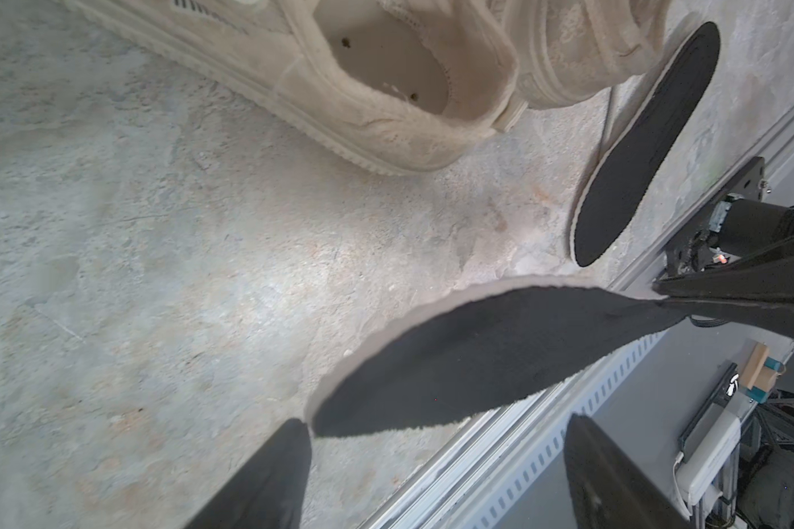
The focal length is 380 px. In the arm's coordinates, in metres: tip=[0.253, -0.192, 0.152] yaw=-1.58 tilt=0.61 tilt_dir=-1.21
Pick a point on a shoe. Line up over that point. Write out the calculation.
Shoe: pixel (372, 131)
Going straight down, the gripper lands at: (303, 254)
Error right in the image: about 0.014 m
Error up in the image: about 0.064 m
Image right, in the arm's axes = (cos(yaw), sin(yaw)) = (cos(-1.58), sin(-1.58)) = (-0.009, -1.000)
Image up, in the arm's axes = (-sin(yaw), cos(yaw)) = (1.000, -0.009)
Move = error right * image right + error up * image up = 0.014 * (-0.009, -1.000) + 0.064 * (1.000, -0.009) = (0.064, -0.015) m
New position = tip + move = (0.253, -0.192) + (0.064, -0.015) = (0.317, -0.207) m
Distance to move = sqrt(0.064^2 + (-0.015)^2) = 0.066 m
Lined up before moving (within 0.02 m)? 0.066 >= 0.02, so no
